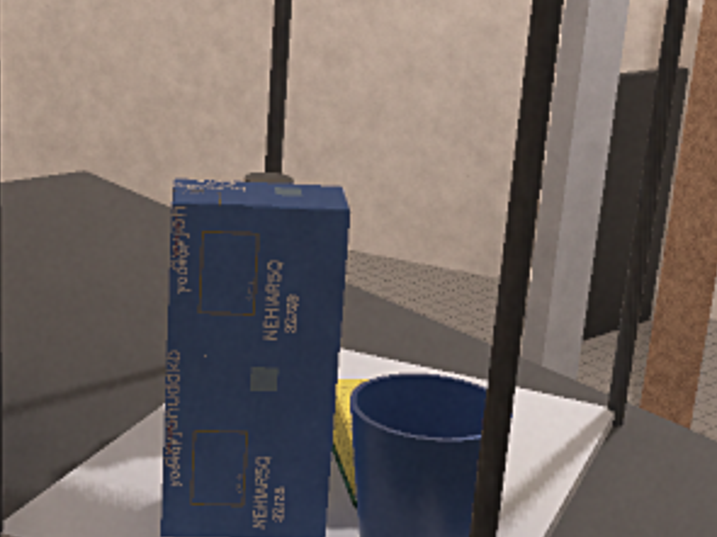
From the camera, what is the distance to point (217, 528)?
0.719m

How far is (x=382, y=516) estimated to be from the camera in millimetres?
682

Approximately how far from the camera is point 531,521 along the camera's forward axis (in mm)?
767

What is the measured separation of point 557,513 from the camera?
2.565 ft
